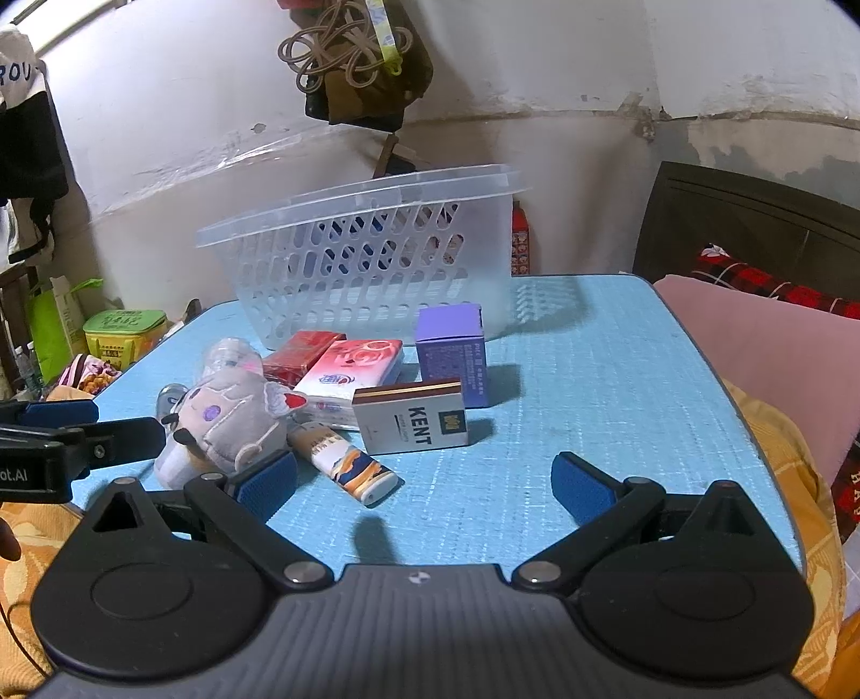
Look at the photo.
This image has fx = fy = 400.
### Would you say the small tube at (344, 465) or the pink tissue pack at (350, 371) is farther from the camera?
Comparing the pink tissue pack at (350, 371) and the small tube at (344, 465), the more distant object is the pink tissue pack.

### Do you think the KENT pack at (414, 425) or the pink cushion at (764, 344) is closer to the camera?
Comparing the KENT pack at (414, 425) with the pink cushion at (764, 344), the nearer to the camera is the KENT pack.

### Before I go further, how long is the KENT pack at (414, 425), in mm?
At full length, the KENT pack at (414, 425) measures close to 55 mm.

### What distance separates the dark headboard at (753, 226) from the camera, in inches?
The camera sees the dark headboard at (753, 226) at a depth of 25.7 in.

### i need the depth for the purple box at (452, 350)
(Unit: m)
The purple box at (452, 350) lies at roughly 0.215 m from the camera.

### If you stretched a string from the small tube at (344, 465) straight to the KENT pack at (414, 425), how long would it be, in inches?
The 3D distance between the small tube at (344, 465) and the KENT pack at (414, 425) comes to 1.6 in.

